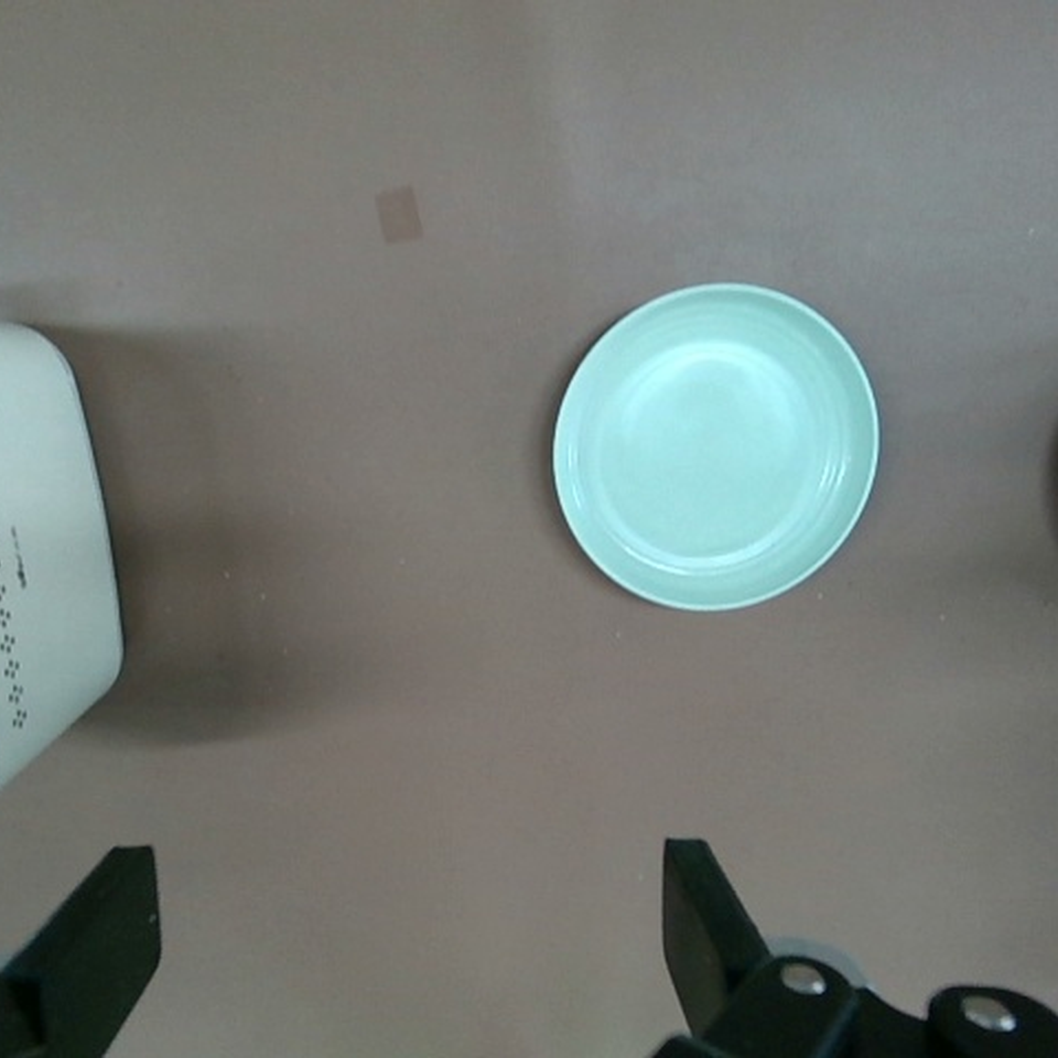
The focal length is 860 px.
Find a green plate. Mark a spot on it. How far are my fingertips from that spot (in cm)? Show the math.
Where the fingertips would meet: at (416, 861), depth: about 16.4 cm
Green plate: at (717, 446), depth: about 53.8 cm
Ahead = object depth - fingertip depth = 53.8 - 16.4 = 37.4 cm
Right of the fingertips: about 16.6 cm
Down from the fingertips: about -12.0 cm
Distance = sqrt(ahead^2 + right^2 + down^2) = sqrt(37.4^2 + 16.6^2 + (-12.0)^2) = 42.6 cm
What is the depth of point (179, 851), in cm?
60.6
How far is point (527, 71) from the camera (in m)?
0.499
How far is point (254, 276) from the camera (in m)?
0.523
